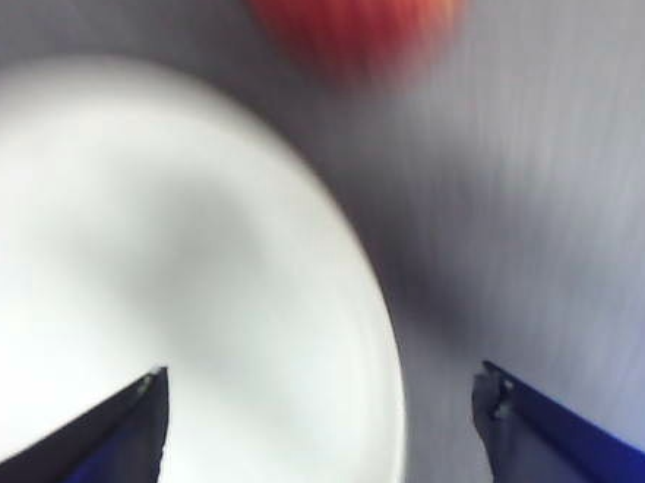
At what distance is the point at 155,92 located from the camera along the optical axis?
220 millimetres

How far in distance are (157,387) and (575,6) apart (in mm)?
155

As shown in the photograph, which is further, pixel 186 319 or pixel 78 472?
pixel 186 319

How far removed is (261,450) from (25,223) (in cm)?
11.6

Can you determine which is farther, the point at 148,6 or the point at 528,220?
the point at 148,6

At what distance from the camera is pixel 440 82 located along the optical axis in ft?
0.651

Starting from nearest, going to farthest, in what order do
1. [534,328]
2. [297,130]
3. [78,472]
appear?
[78,472], [534,328], [297,130]

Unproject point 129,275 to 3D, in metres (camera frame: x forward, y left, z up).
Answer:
(0.228, 0.066, -0.012)

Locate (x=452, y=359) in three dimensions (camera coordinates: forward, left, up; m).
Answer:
(0.195, -0.038, -0.035)

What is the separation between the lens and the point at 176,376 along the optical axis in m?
0.217

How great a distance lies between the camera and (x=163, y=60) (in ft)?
0.764

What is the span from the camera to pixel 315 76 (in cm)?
21.3

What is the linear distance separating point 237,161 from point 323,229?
35 millimetres

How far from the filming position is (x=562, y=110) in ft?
0.618

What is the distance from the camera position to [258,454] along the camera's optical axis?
0.686ft

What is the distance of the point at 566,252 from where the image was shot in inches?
7.38

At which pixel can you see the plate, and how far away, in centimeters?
(110, 325), 22.7 centimeters

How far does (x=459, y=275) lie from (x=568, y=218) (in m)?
0.034
